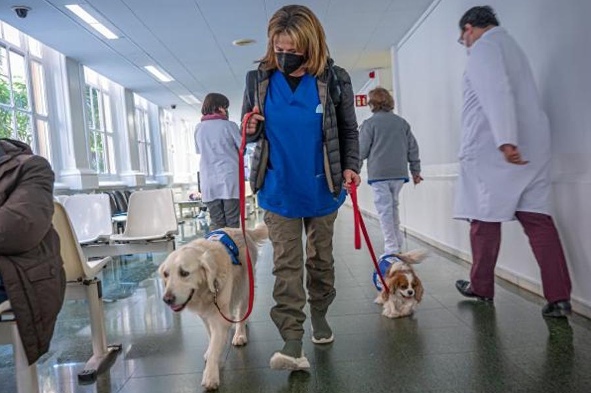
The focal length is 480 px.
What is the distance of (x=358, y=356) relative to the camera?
2332 mm

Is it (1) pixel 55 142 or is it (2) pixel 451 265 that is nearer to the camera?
(2) pixel 451 265

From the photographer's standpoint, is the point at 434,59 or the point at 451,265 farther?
the point at 434,59

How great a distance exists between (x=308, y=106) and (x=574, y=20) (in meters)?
1.72

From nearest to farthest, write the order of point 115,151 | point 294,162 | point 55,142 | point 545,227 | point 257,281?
point 294,162, point 545,227, point 257,281, point 55,142, point 115,151

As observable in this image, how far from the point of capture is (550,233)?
8.66 feet

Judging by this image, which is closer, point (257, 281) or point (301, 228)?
point (301, 228)

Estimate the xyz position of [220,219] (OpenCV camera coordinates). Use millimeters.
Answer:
(-674, 211, 4254)

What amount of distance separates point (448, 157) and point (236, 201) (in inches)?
93.7

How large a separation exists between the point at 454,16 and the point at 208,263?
405cm

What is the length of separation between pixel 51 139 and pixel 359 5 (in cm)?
551

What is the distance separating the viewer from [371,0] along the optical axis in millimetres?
5702

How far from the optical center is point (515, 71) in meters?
2.67

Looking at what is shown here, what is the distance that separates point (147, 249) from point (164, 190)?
29.0 inches

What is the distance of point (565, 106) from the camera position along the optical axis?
2.84 metres

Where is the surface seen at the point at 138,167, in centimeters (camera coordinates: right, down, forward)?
(-393, -72, 1183)

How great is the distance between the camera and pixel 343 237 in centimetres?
706

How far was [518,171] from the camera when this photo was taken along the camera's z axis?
8.75 ft

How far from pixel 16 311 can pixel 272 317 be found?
104cm

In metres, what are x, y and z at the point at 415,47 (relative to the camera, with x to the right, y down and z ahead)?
(1.63, -2.01, 6.46)

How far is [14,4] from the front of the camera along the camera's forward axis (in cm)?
539

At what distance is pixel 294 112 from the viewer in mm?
2149

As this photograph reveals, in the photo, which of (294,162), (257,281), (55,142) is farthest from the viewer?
(55,142)
